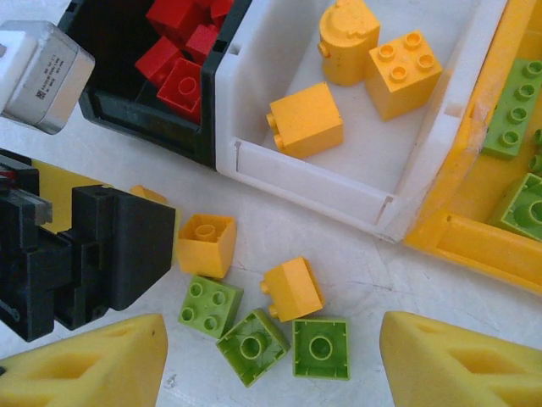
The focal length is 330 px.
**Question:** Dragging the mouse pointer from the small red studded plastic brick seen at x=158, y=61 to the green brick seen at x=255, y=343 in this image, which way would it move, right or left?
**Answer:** Right

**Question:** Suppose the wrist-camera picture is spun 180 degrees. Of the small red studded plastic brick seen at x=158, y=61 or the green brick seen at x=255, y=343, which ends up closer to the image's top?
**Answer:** The green brick

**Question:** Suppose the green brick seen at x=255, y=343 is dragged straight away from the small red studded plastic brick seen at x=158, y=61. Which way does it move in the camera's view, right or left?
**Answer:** Right

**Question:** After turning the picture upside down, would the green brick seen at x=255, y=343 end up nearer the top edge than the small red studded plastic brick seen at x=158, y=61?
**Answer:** Yes

